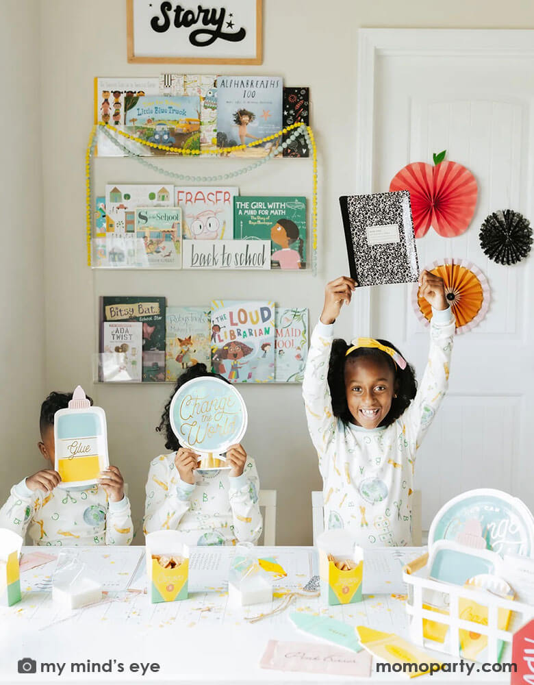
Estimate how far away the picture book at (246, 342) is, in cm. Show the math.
Endpoints: (241, 300), (241, 383)
True size ≈ 32.9 cm
Size in the image = 383 - 300 = 83 px
Focal length ≈ 660 px
Depth = focal length * true size / size in the image = 660 * 32.9 / 83 = 261.6 cm
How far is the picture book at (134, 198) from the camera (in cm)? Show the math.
Endpoints: (104, 204), (174, 204)
True size ≈ 27.6 cm
Size in the image = 174 - 104 = 70 px
Depth = focal length * true size / size in the image = 660 * 27.6 / 70 = 260.2 cm
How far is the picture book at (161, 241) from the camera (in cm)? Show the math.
Endpoints: (158, 207), (158, 268)
True size ≈ 24.2 cm
Size in the image = 268 - 207 = 61 px
Depth = focal length * true size / size in the image = 660 * 24.2 / 61 = 261.8 cm
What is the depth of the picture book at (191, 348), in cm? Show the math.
Endpoints: (175, 307), (175, 381)
True size ≈ 29.6 cm
Size in the image = 381 - 307 = 74 px
Depth = focal length * true size / size in the image = 660 * 29.6 / 74 = 264.0 cm
